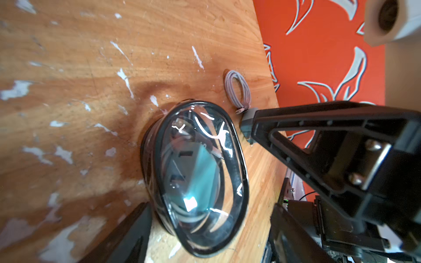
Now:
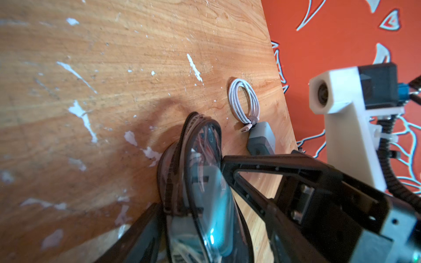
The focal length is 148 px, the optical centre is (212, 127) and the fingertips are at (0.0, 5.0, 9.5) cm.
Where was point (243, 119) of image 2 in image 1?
[237, 103]
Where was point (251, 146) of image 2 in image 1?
[244, 126]
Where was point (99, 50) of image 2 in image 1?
[134, 37]
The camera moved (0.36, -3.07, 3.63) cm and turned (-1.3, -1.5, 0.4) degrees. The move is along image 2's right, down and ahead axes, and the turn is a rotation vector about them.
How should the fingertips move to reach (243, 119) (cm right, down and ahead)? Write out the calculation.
Same point in image 1: (237, 103)
Lens distortion: small, but non-square pixels can throw off triangulation
Depth ≈ 19.7 cm
Right of the camera = (x − centre x) × depth ÷ focal length = (243 − 212) × 19.7 ÷ 148 = 4.1 cm
Down from the camera = (y − centre y) × depth ÷ focal length = (119 − 127) × 19.7 ÷ 148 = -1.1 cm
From the fingertips = (right, down, depth) − fingertips = (4.1, -1.1, 19.7) − (0.0, 5.0, 9.5) = (4.1, -6.1, 10.2) cm
Between the fingers? no
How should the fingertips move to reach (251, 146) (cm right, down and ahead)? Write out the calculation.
Same point in image 1: (244, 126)
Lens distortion: small, but non-square pixels can throw off triangulation
Depth ≈ 20.5 cm
Right of the camera ≈ 5.4 cm
Down from the camera ≈ 2.4 cm
From the fingertips = (right, down, depth) − fingertips = (5.4, 2.4, 20.5) − (0.0, 5.0, 9.5) = (5.4, -2.6, 11.0) cm
Between the fingers? no
